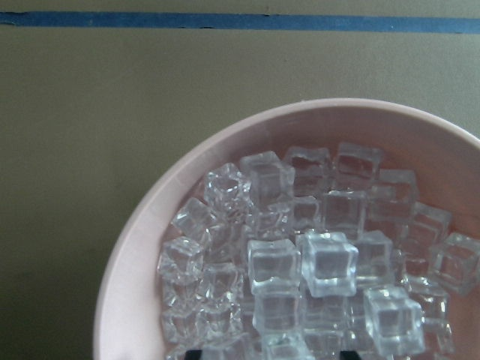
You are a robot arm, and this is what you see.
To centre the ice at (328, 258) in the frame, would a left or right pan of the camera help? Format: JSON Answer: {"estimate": "right"}
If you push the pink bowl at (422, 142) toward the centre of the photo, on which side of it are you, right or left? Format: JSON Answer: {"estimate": "right"}
